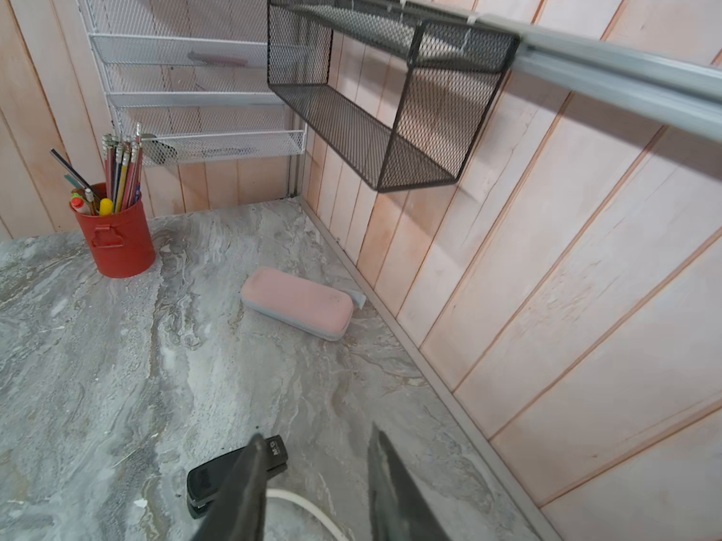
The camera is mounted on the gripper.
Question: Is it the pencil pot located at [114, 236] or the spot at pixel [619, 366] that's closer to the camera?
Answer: That would be the spot at pixel [619, 366].

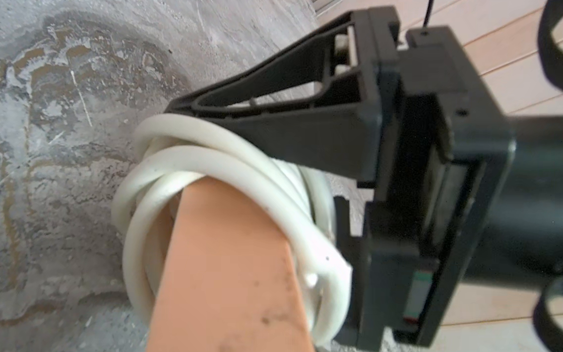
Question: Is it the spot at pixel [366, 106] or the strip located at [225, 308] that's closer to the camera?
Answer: That would be the strip located at [225, 308].

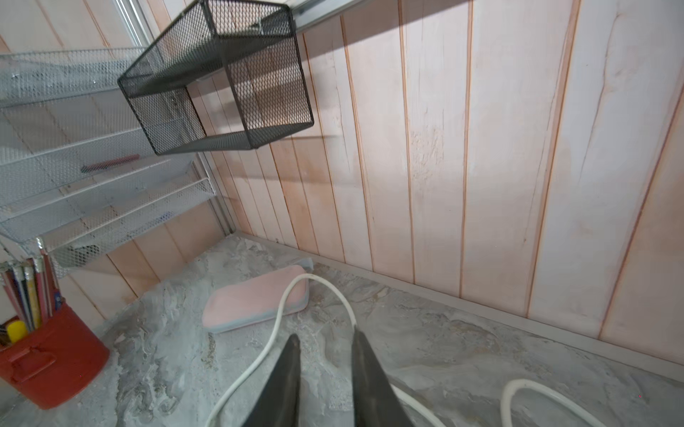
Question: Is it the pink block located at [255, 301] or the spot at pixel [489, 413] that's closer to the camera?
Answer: That would be the spot at pixel [489, 413].

